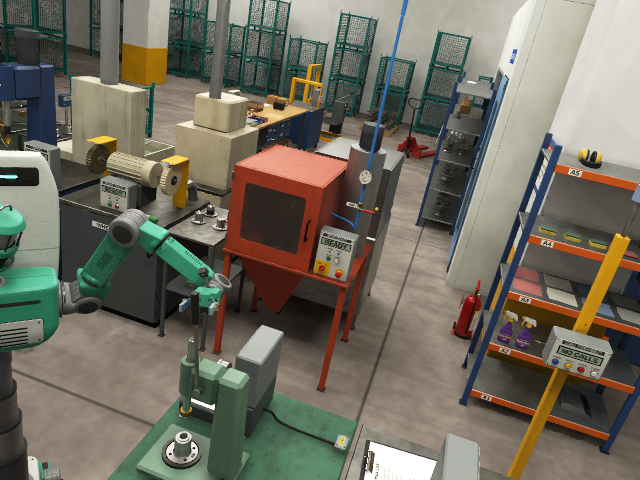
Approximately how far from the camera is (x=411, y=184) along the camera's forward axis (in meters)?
8.722

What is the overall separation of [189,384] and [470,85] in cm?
693.1

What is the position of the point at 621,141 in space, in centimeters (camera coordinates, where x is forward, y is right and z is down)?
(324.4, 192.3, -62.8)

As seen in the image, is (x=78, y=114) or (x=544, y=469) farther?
(x=78, y=114)

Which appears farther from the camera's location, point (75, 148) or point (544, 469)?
point (75, 148)

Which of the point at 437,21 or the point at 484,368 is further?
the point at 437,21

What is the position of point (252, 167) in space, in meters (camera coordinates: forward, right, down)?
(3.091, -0.410, -0.441)

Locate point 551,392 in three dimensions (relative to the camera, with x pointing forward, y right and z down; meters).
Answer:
(2.498, 1.137, 0.749)

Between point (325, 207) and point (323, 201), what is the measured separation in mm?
107

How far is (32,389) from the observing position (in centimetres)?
304.8

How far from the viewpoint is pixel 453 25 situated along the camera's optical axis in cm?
1338.7

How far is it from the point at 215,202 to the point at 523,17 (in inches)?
150.84

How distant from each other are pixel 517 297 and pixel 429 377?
3.300 ft

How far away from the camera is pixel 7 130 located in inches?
146.83

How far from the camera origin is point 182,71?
48.222 feet

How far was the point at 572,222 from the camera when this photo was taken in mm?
3495

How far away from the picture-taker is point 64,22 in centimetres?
1154.4

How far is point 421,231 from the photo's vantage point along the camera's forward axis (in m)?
6.710

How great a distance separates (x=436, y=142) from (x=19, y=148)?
9425 millimetres

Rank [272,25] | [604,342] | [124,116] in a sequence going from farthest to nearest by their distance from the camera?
[272,25], [124,116], [604,342]

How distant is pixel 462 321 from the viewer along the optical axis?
14.411 feet

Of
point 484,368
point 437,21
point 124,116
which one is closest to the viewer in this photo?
point 484,368

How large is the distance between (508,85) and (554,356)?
10.212 ft
